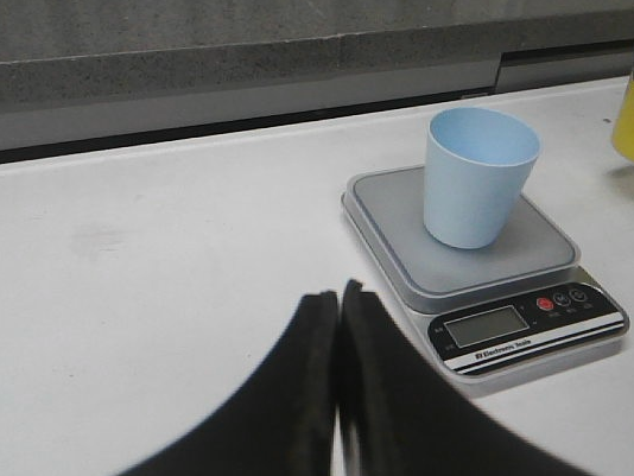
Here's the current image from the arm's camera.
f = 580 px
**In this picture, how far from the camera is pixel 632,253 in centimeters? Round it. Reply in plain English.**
Pixel 632,253 is at a depth of 48cm.

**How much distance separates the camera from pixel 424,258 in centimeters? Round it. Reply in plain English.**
The distance from the camera to pixel 424,258 is 41cm.

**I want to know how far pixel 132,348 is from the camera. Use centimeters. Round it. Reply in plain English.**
Pixel 132,348 is at a depth of 39cm.

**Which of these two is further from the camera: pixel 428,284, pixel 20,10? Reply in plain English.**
Of pixel 428,284 and pixel 20,10, the one with the larger depth is pixel 20,10.

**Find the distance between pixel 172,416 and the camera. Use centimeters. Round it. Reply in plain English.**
From the viewpoint of this photo, pixel 172,416 is 35cm away.

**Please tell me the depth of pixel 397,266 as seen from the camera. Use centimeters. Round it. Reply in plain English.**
Along the camera's viewing axis, pixel 397,266 is 41cm out.

